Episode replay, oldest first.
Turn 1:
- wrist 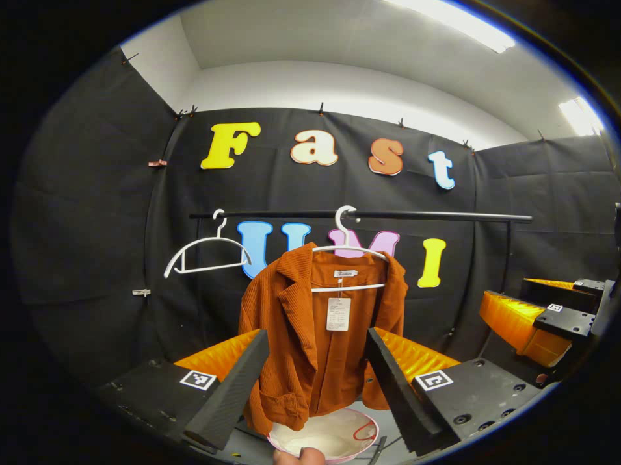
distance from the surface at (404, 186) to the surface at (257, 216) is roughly thirty-two inches
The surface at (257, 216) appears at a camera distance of twenty-one inches.
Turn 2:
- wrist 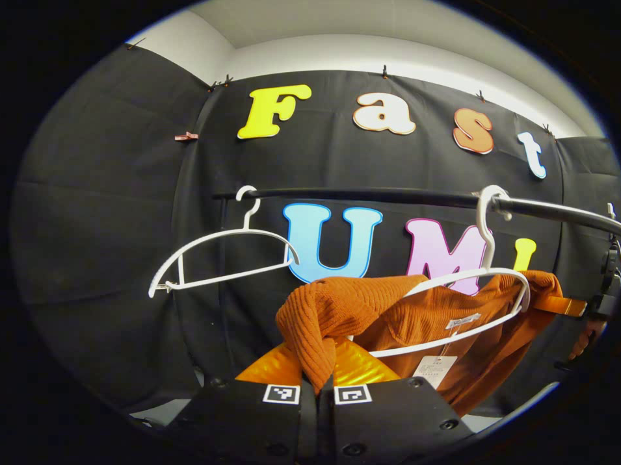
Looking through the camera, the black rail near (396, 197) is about eight inches away.
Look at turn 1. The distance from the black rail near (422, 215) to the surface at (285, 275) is twelve inches.
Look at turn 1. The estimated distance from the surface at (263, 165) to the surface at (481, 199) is fifty-two inches.
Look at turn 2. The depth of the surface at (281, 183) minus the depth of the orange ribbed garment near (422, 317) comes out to twenty-three inches.
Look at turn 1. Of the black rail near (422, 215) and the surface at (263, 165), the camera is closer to the black rail near (422, 215).
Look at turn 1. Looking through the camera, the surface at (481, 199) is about thirty-eight inches away.
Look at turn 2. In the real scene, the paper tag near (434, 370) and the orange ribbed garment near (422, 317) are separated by five inches, point to point.
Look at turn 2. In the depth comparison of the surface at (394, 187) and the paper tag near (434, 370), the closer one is the paper tag near (434, 370).
